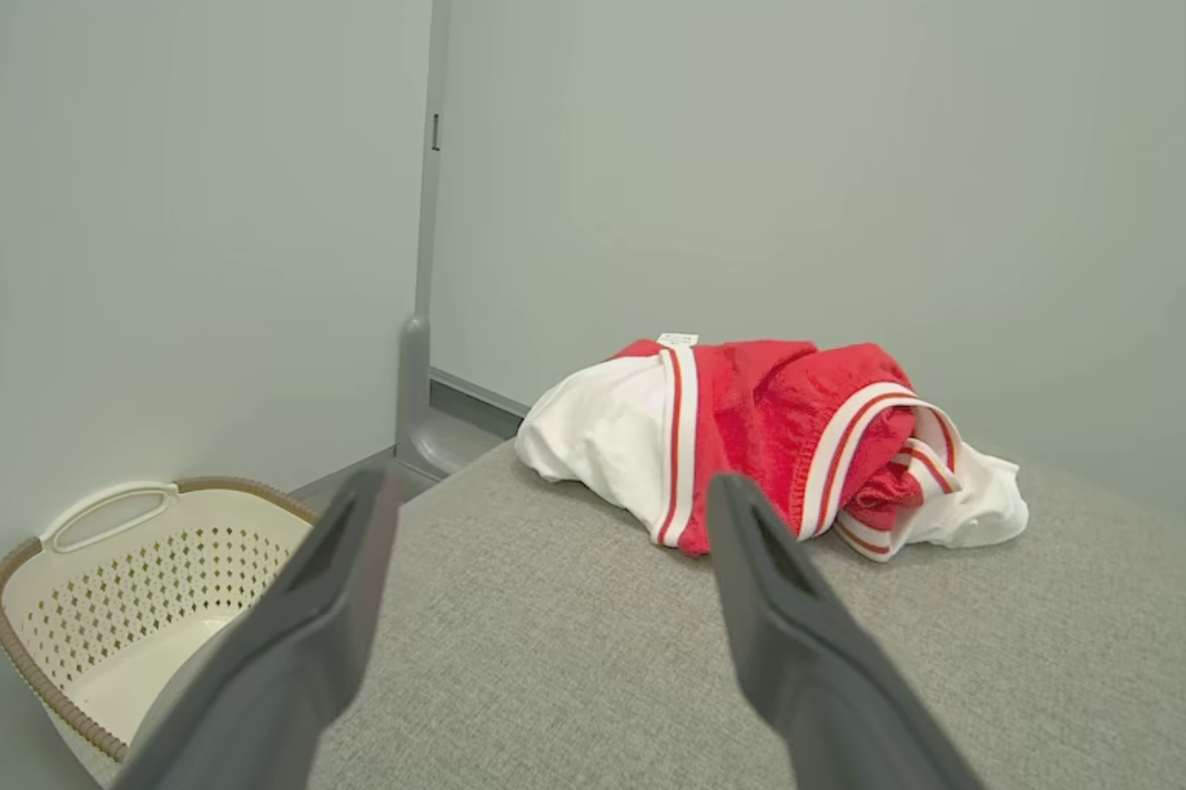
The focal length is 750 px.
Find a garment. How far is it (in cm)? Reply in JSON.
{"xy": [804, 415], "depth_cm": 35.5}
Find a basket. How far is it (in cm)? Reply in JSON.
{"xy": [106, 604], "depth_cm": 65.4}
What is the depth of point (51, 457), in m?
0.575
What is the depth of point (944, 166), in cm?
71.8
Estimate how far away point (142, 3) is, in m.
0.502
